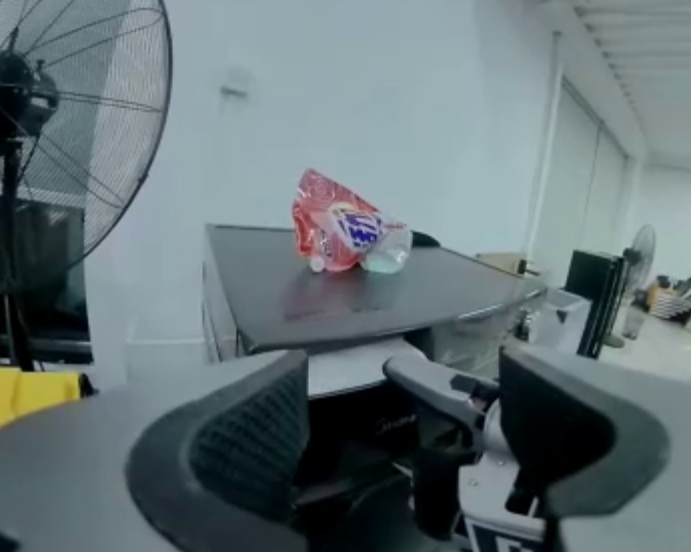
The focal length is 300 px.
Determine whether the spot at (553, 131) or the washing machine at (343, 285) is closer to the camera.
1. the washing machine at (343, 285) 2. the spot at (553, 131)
1.
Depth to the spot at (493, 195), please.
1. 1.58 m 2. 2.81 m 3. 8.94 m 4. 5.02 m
1.
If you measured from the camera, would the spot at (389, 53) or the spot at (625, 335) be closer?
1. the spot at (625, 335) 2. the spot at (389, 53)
2.
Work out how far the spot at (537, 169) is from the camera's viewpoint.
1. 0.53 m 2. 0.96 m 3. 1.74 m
3.
